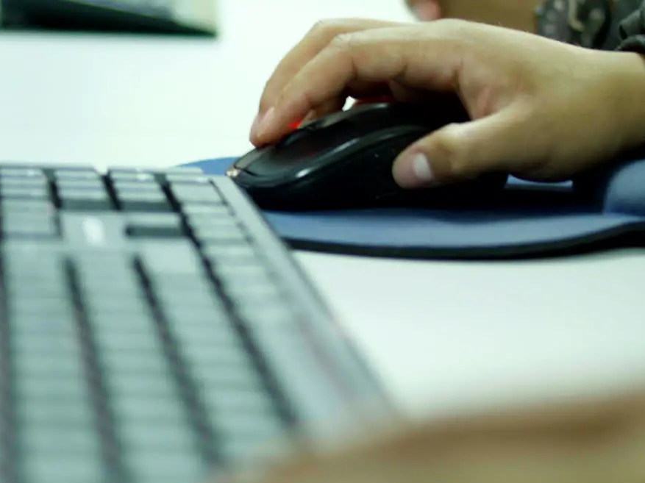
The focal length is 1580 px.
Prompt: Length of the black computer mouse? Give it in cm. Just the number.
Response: 9.2

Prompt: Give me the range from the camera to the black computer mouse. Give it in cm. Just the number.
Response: 51.1

